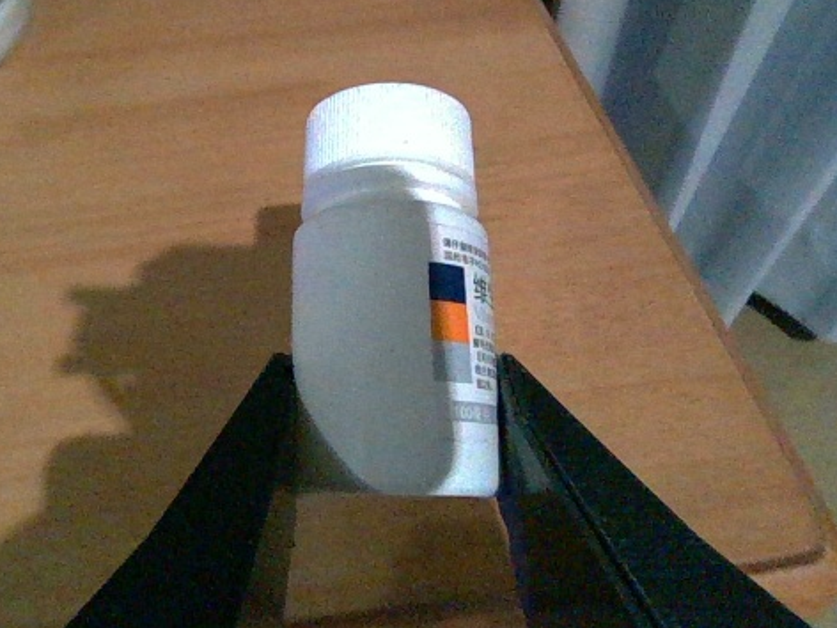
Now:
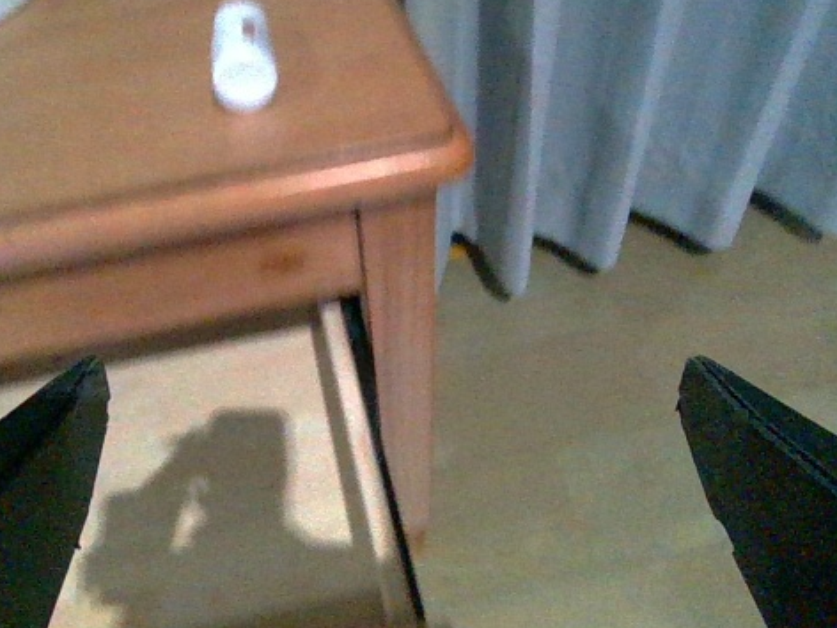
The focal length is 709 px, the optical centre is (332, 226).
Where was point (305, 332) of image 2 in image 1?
hidden
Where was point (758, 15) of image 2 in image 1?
out of view
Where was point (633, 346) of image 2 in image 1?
hidden
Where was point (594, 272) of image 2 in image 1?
hidden
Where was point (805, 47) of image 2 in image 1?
out of view
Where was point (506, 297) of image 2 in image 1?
hidden
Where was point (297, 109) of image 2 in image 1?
hidden
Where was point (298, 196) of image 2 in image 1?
out of view
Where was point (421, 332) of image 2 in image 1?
out of view
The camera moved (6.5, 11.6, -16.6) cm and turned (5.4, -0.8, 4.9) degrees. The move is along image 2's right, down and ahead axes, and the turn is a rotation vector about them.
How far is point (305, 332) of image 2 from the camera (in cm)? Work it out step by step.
Match in image 1: hidden, so can't triangulate
Depth by eye ≈ 46.6 cm
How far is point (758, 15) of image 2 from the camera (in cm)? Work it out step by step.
Match in image 1: out of view, so can't triangulate
Depth by eye ≈ 69.7 cm
